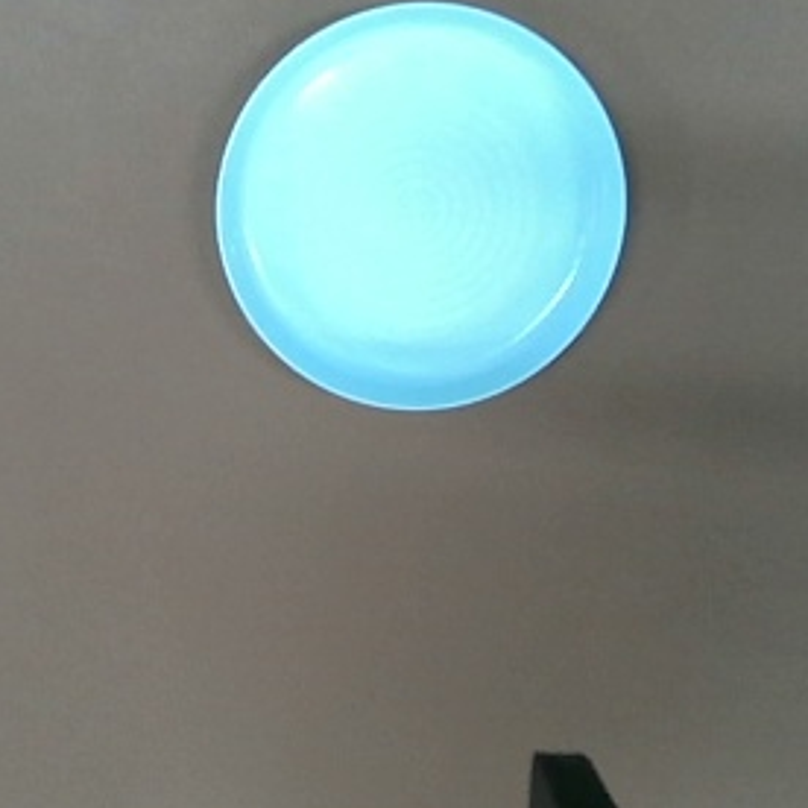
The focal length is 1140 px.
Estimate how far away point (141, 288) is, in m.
0.56
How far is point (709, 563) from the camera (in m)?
0.57
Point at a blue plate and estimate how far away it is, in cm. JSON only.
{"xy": [423, 206], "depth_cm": 53.2}
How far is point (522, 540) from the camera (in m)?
0.57
